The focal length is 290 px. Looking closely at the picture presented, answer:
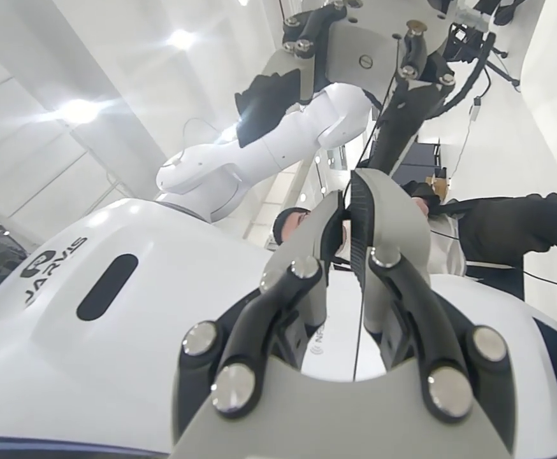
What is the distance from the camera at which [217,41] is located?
455.6 cm

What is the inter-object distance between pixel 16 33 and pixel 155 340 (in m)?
4.482

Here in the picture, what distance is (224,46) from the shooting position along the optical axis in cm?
466.5

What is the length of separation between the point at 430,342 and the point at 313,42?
0.148 meters

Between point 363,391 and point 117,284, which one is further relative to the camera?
point 117,284

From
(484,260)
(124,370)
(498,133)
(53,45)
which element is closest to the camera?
(124,370)

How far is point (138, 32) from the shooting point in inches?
155.22

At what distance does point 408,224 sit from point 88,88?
15.819 ft

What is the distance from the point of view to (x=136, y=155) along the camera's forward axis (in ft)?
15.138

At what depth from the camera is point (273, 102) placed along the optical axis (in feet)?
0.458

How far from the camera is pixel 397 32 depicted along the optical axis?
0.423ft

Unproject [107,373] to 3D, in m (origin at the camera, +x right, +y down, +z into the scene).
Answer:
(-0.145, 0.124, 0.325)

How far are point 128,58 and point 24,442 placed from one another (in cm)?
475.1

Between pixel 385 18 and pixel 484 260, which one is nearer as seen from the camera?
pixel 385 18

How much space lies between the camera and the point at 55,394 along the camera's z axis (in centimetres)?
32.3

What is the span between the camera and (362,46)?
0.451 feet

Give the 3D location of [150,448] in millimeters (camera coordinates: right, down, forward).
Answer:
(-111, 203, 342)
